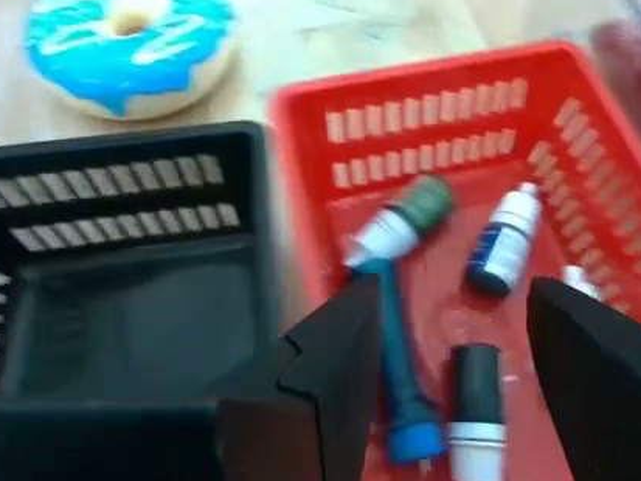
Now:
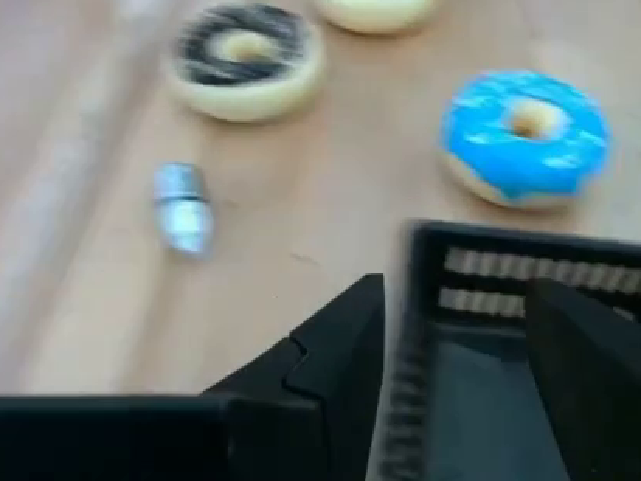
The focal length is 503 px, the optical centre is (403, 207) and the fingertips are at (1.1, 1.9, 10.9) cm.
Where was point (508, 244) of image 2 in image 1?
[34, 162]
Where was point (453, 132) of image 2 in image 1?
[33, 47]
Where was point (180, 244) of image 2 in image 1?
out of view
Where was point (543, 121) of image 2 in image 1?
[150, 13]
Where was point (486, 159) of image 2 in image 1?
[65, 70]
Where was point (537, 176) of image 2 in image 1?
[135, 77]
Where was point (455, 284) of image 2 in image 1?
[21, 222]
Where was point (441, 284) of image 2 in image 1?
[8, 226]
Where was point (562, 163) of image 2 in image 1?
[160, 57]
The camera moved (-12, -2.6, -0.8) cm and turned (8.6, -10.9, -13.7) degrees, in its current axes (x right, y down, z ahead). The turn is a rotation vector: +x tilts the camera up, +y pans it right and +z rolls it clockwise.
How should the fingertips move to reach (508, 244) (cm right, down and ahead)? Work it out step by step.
Match in image 1: (34, 162)
Lens distortion: small
Without the rotation = (34, 162) rotated by (-8.6, 10.9, 13.7) degrees = (177, 172)
Parallax in x = 177 − 508 = -331 px
Pixels from centre = 177 − 403 = -226 px
Depth = (focal length × move right − pixels from centre × move ahead) / parallax = (503 × (-12) − (-226) × (-0.8)) / (-331) = (-6036 − 180.8) / (-331) = -6216.8 / (-331) = 18.8 cm
Right of the camera = (x − centre x) × depth / focal length = (508 − 403) × 18.8 / 503 = 3.9 cm
Down from the camera = (y − centre y) × depth / focal length = (244 − 207) × 18.8 / 503 = 1.4 cm
Offset = (right, down, depth) − fingertips = (3.9, 1.4, 18.8) − (1.1, 1.9, 10.9) = (2.8, -0.5, 7.9) cm
Between the fingers? no
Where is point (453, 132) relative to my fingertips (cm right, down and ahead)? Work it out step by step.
Match in image 1: (33, 47)
Lens distortion: small
Without the rotation = (33, 47) rotated by (-8.6, 10.9, 13.7) degrees = (206, 78)
Parallax in x = 206 − 453 = -247 px
Pixels from centre = 206 − 403 = -197 px
Depth = (focal length × move right − pixels from centre × move ahead) / parallax = (503 × (-12) − (-197) × (-0.8)) / (-247) = (-6036 − 157.6) / (-247) = -6193.6 / (-247) = 25.1 cm
Right of the camera = (x − centre x) × depth / focal length = (453 − 403) × 25.1 / 503 = 2.5 cm
Down from the camera = (y − centre y) × depth / focal length = (132 − 207) × 25.1 / 503 = -3.7 cm
Offset = (right, down, depth) − fingertips = (2.5, -3.7, 25.1) − (1.1, 1.9, 10.9) = (1.4, -5.6, 14.2) cm
Between the fingers? no
